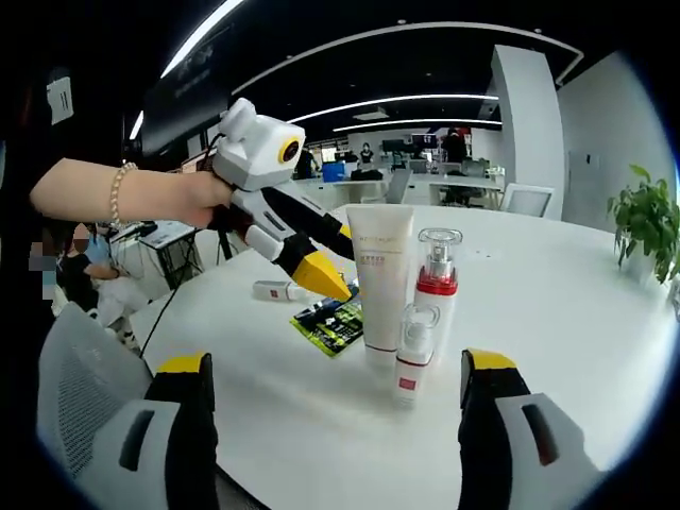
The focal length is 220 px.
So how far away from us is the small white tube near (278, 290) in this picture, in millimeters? Approx. 413 mm.
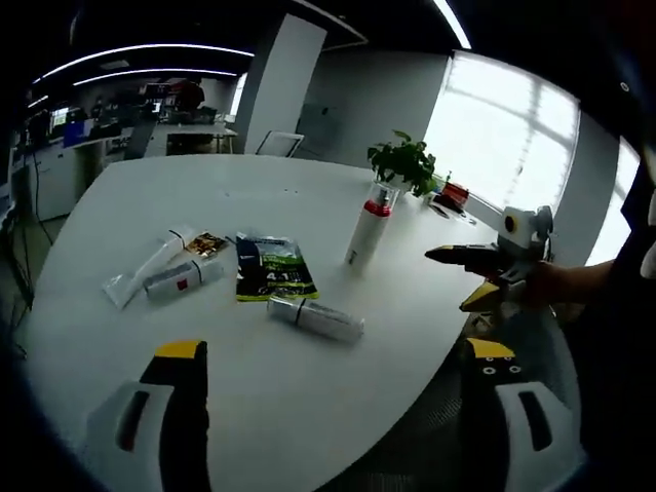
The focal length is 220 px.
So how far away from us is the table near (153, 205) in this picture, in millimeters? Approx. 389 mm.
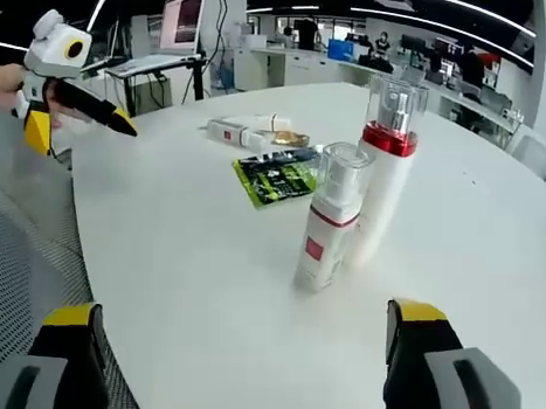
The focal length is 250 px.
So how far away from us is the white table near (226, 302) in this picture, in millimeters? Approx. 189 mm.
